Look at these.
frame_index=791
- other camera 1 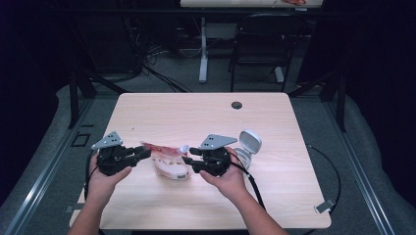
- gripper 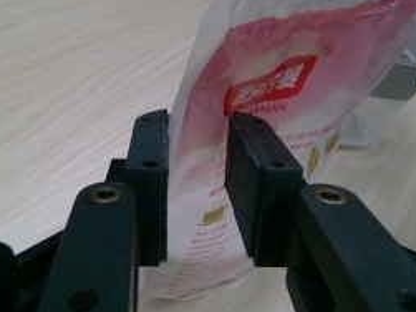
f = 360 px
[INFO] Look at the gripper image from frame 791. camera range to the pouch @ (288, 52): 95 mm
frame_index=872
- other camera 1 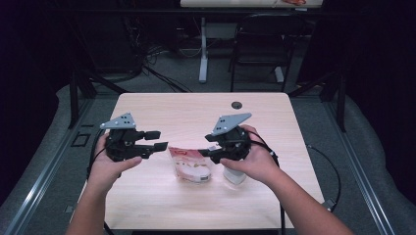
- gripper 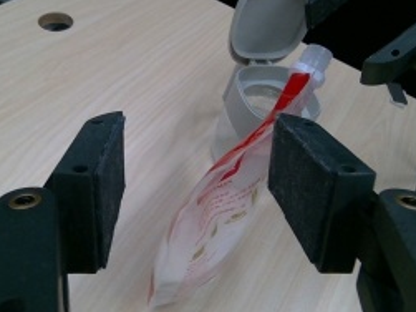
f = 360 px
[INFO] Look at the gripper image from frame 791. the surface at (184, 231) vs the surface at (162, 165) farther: the surface at (184, 231)
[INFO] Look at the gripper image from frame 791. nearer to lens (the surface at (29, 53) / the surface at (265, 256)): the surface at (265, 256)
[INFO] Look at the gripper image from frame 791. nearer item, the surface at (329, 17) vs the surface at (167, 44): the surface at (329, 17)
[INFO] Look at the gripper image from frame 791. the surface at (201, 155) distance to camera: 102 mm
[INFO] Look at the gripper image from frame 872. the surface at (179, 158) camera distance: 393 mm
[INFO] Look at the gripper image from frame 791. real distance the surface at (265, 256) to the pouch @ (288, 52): 52 mm
